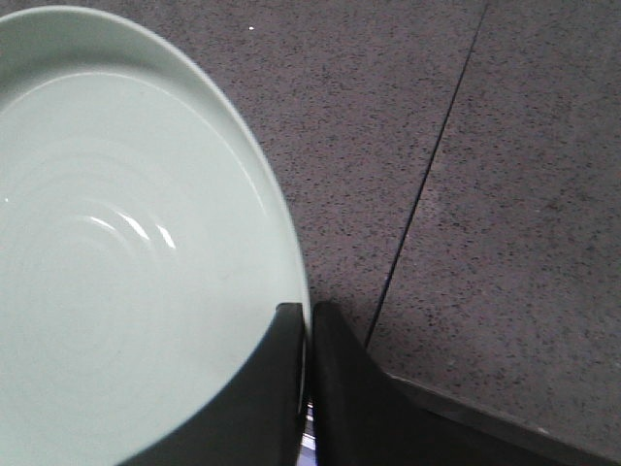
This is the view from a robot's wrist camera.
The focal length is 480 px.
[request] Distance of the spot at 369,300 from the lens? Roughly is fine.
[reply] ~28 cm
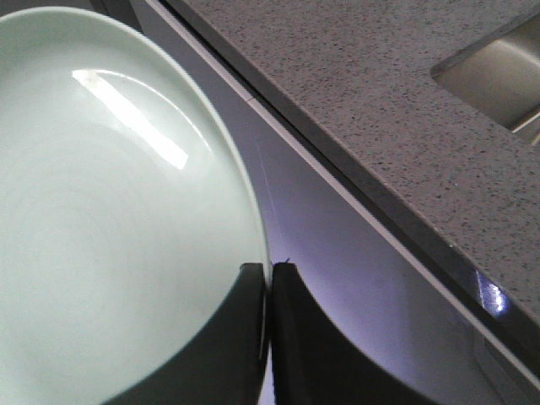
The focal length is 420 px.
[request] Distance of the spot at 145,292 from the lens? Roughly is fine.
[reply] ~15 cm
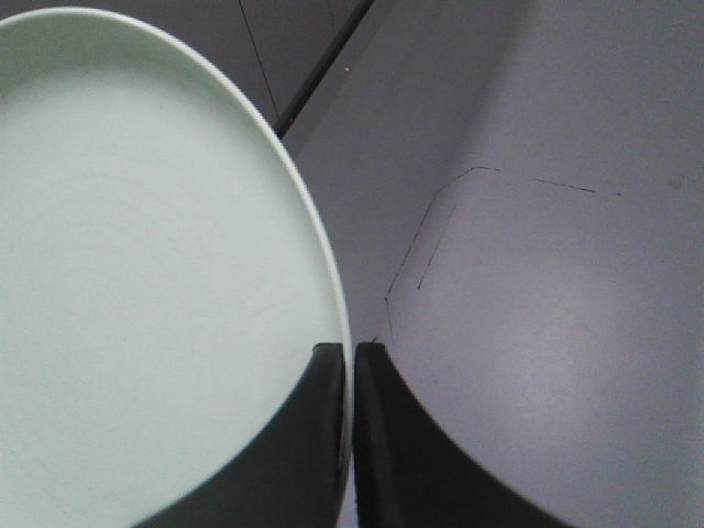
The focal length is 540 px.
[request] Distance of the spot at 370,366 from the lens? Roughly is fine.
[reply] ~10 cm
